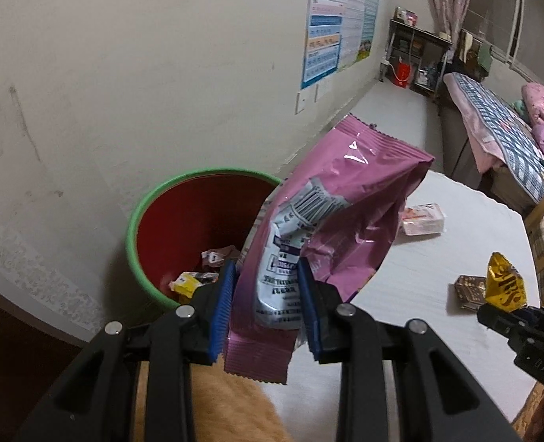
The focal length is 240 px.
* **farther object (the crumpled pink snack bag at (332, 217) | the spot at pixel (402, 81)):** spot at pixel (402, 81)
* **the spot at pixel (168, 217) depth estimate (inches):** 14.3
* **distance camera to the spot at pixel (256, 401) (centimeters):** 17.5
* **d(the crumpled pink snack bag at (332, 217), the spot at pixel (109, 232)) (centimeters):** 44.0
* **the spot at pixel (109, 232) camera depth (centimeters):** 39.0
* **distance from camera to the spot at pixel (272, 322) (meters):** 0.099
